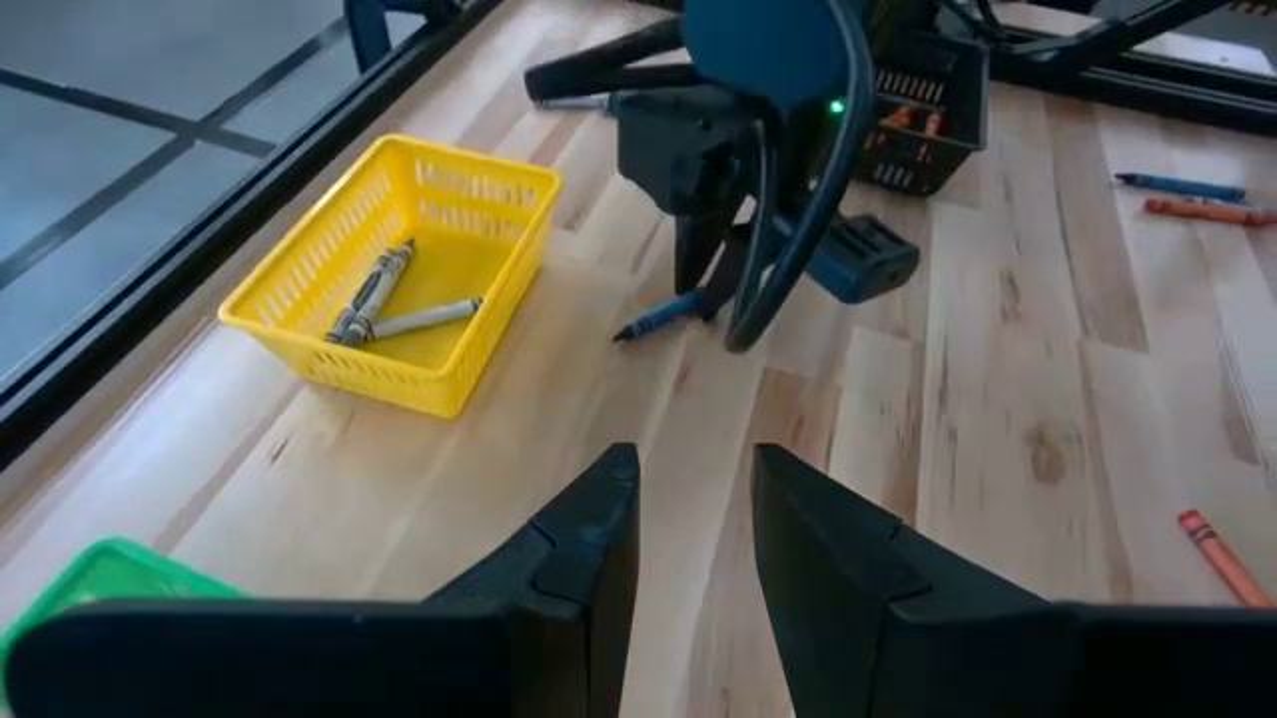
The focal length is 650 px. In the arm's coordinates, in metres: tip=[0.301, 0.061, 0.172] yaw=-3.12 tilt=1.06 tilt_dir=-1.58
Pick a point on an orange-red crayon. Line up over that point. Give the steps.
Orange-red crayon: pixel (1222, 559)
Spot straight below the gripper: below the picture
Error right in the picture ≈ 0.269 m
Error up in the picture ≈ 0.069 m
Picture right, in the arm's axes = (cos(yaw), sin(yaw)) = (cos(-3.12), sin(-3.12)) = (-1.000, -0.022)
Picture up, in the arm's axes = (-sin(yaw), cos(yaw)) = (0.022, -1.000)
Move = error right × picture right + error up × picture up = 0.269 × (-1.000, -0.022) + 0.069 × (0.022, -1.000) = (-0.267, -0.075) m
Goal = tip + move = (0.301, 0.061) + (-0.267, -0.075) = (0.034, -0.014) m
Distance to move = √((-0.267)² + (-0.075)²) = 0.277 m
Lined up to begin with (within 0.02 m)? 0.277 ≥ 0.02, so no
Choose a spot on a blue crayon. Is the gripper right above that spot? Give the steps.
Blue crayon: pixel (685, 302)
Spot straight below the gripper: below the picture
Error right in the picture ≈ 0.021 m
Error up in the picture ≈ 0.217 m
Picture right, in the arm's axes = (cos(yaw), sin(yaw)) = (cos(-3.12), sin(-3.12)) = (-1.000, -0.022)
Picture up, in the arm's axes = (-sin(yaw), cos(yaw)) = (0.022, -1.000)
Move = error right × picture right + error up × picture up = 0.021 × (-1.000, -0.022) + 0.217 × (0.022, -1.000) = (-0.016, -0.217) m
Goal = tip + move = (0.301, 0.061) + (-0.016, -0.217) = (0.285, -0.156) m
Distance to move = √((-0.016)² + (-0.217)²) = 0.218 m
Lined up (within 0.02 m)? 0.218 ≥ 0.02, so no
